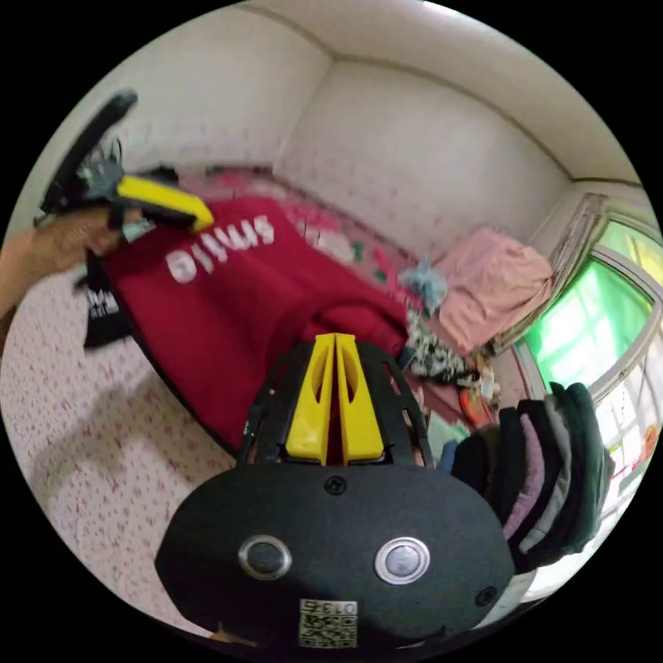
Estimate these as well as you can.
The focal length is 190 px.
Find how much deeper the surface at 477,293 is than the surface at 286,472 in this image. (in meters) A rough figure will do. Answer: 1.0
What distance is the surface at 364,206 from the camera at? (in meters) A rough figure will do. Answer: 1.7
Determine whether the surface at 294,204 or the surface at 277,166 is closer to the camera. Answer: surface at 294,204
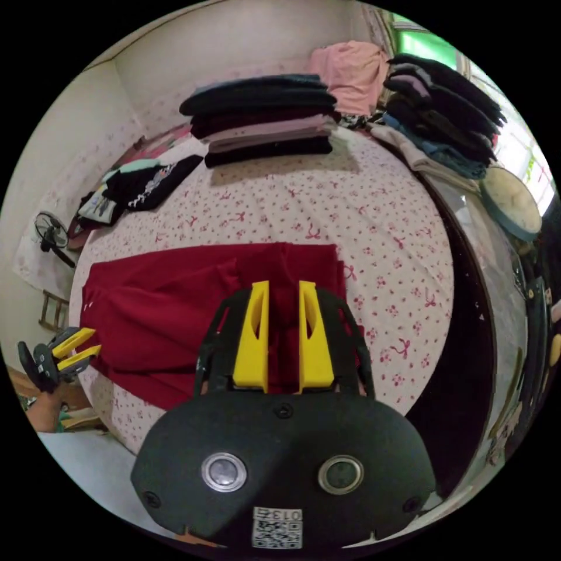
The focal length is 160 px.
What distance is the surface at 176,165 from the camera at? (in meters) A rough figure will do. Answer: 0.4
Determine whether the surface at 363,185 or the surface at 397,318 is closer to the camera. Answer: surface at 397,318
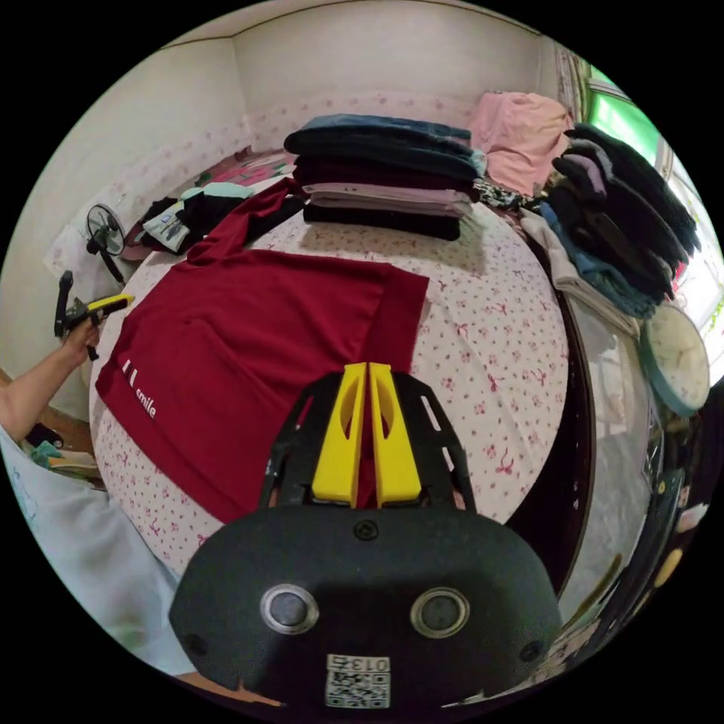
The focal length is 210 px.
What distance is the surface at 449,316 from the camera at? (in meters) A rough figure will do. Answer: 0.3
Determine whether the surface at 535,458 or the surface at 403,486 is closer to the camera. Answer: surface at 403,486
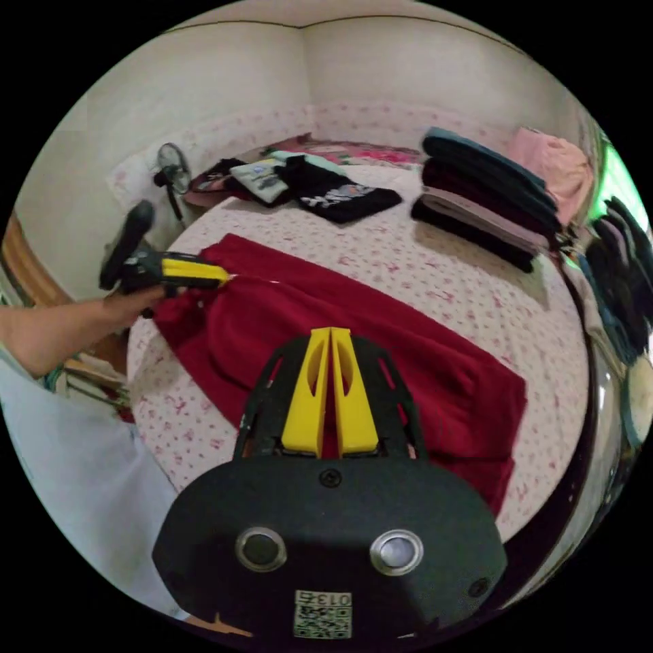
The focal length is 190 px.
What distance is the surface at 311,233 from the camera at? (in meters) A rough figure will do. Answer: 0.4
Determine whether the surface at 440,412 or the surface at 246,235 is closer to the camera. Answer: surface at 440,412
